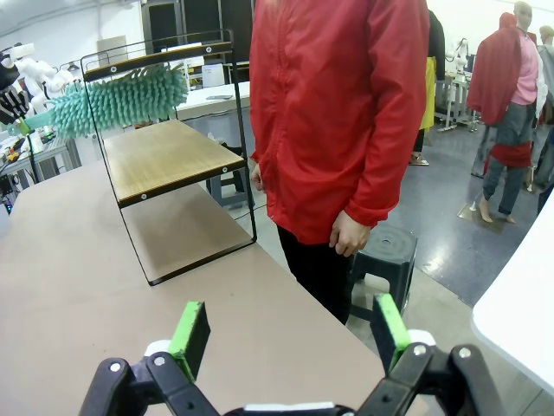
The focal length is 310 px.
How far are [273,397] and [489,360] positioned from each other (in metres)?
1.293

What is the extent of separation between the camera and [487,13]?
314.2 cm

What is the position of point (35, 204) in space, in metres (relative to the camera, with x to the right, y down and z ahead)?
(-0.763, -0.034, 0.778)

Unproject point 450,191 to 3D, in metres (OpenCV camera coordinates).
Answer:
(1.525, -0.217, 2.448)

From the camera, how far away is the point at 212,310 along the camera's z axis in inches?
17.17

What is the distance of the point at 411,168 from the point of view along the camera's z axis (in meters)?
2.892

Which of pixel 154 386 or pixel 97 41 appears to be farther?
pixel 97 41

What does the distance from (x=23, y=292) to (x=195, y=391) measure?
61.9 centimetres

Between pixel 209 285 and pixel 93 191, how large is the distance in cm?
58.4

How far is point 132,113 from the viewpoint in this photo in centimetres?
52.1

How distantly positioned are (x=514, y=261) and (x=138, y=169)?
27.67 inches

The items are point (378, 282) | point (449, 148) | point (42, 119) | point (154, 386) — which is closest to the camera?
point (154, 386)

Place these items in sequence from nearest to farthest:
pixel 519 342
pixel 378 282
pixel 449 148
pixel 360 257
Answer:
pixel 519 342 → pixel 360 257 → pixel 378 282 → pixel 449 148

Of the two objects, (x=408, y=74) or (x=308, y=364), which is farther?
(x=408, y=74)

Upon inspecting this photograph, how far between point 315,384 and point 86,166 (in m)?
1.077

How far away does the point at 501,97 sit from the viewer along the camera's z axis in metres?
1.538

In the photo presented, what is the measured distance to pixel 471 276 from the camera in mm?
1579

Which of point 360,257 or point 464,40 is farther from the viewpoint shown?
point 464,40

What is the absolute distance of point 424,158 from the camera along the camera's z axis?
3.106 metres

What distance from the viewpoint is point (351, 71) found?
510 millimetres

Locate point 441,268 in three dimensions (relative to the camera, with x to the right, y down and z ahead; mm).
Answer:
(984, 314, 1677)

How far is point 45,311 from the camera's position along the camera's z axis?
0.423m

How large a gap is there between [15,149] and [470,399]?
2.864m
